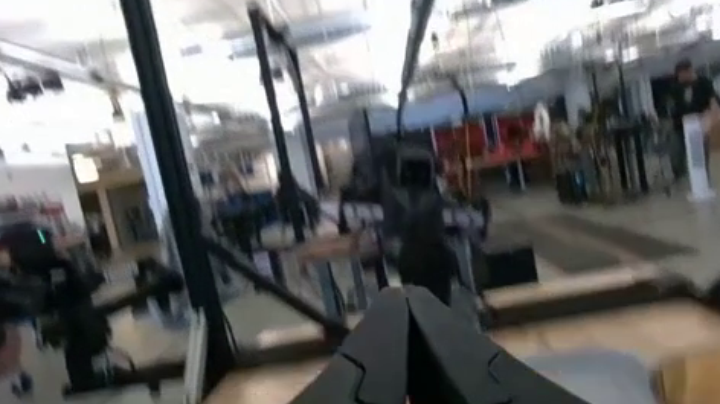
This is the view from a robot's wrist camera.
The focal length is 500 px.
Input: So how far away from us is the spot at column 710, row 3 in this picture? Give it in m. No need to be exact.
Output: 4.81 meters.
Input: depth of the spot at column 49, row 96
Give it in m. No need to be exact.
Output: 4.71 meters.
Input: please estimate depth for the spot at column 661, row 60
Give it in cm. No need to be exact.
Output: 498 centimeters.
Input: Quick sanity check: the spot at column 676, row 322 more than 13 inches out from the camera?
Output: Yes.
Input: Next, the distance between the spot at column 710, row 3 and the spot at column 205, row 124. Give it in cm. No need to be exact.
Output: 498 centimeters.
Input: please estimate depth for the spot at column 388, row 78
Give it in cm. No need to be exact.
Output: 499 centimeters.
